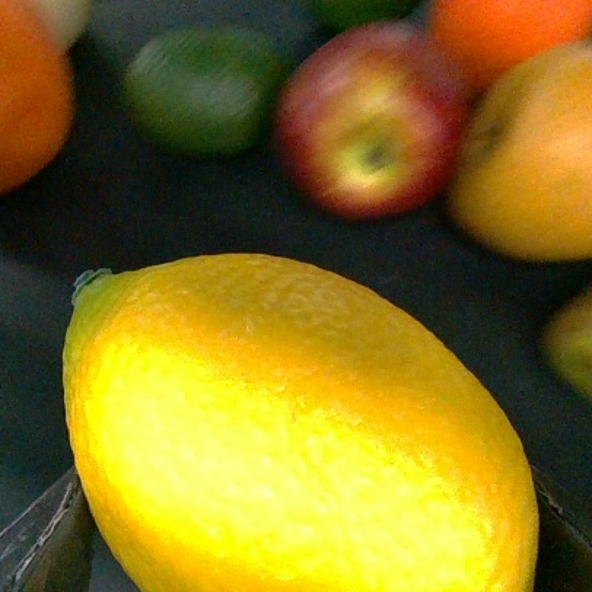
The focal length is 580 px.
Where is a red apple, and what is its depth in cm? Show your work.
Location: (371, 113)
Edge pixels: (305, 192), (441, 56)
Size in the image = √((441 - 305)² + (192 - 56)²) = 192 px
Physical size ≈ 7.8 cm
Depth = focal length × physical size / size in the image = 580 × 7.8 / 192 = 23.6 cm
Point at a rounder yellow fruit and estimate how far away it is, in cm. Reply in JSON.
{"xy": [308, 484], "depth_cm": 6.6}
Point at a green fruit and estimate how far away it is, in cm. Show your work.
Location: (201, 86)
Edge pixels: (204, 29), (209, 155)
Size in the image = √((209 - 204)² + (155 - 29)²) = 126 px
Physical size ≈ 5.5 cm
Depth = focal length × physical size / size in the image = 580 × 5.5 / 126 = 25.3 cm
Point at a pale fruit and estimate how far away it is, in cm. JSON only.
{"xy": [570, 168], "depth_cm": 22.2}
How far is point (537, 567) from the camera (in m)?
0.080
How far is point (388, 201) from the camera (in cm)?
24.7
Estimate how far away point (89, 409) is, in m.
0.078
